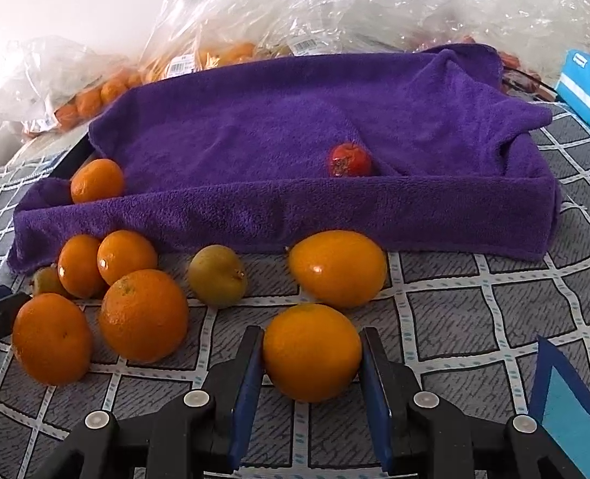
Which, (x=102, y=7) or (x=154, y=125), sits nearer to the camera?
(x=154, y=125)

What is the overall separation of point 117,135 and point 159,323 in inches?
9.16

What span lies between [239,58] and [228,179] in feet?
0.73

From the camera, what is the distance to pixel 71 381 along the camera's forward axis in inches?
4.56

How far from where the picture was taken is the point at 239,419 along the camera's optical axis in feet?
0.24

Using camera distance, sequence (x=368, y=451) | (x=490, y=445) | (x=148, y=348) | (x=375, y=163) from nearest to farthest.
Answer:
1. (x=490, y=445)
2. (x=368, y=451)
3. (x=148, y=348)
4. (x=375, y=163)

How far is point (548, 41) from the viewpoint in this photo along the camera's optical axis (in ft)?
0.89

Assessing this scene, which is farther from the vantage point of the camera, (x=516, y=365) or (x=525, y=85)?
(x=525, y=85)

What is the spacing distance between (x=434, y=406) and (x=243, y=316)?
9.2cm

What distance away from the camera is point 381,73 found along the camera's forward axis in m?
0.27

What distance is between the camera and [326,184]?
0.14 metres

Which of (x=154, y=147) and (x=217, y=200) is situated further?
(x=154, y=147)

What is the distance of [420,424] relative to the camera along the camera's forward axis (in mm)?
67

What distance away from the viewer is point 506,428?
59 mm

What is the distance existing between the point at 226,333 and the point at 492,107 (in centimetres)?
20.6

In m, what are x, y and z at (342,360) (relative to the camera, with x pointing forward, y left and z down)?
(0.096, -0.014, 0.037)

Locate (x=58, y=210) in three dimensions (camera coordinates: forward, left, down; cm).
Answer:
(16.2, 14.1, -1.9)

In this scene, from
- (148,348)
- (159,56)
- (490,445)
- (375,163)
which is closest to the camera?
(490,445)

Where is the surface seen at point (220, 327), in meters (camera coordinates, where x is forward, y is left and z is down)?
(0.138, 0.032, 0.038)

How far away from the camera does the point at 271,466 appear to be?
9.4cm

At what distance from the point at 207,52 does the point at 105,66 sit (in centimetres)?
16.7

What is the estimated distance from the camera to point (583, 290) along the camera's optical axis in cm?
11.4

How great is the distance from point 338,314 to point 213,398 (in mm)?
50
